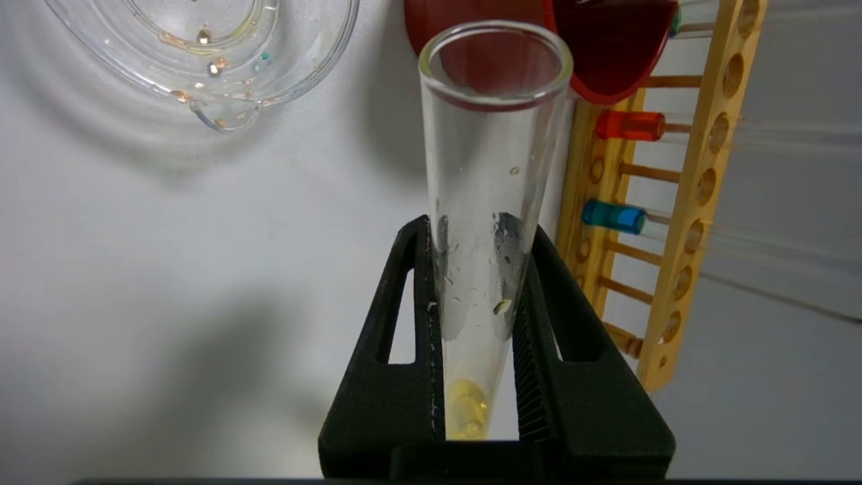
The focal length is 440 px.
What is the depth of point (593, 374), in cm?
12.2
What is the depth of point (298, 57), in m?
0.18
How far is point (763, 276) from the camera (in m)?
0.40
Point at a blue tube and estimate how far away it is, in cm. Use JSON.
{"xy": [617, 217], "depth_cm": 28.9}
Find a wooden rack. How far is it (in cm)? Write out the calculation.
Position in the image: (701, 188)
Edges: (567, 160), (717, 198)
Size in the image = √((717 − 567)² + (198 − 160)²) = 155 px
Actual size ≈ 9.2 cm
Distance from the camera = focal length × actual size / size in the image = 440 × 9.2 / 155 = 26.1 cm
